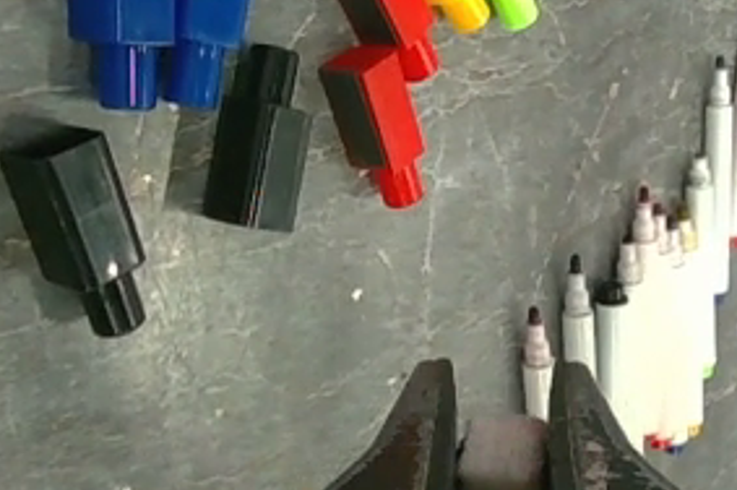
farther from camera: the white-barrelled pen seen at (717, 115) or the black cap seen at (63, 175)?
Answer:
The white-barrelled pen
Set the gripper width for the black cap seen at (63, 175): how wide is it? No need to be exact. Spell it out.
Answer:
Sixteen millimetres
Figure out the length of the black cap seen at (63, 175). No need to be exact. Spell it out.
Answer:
Thirty-four millimetres
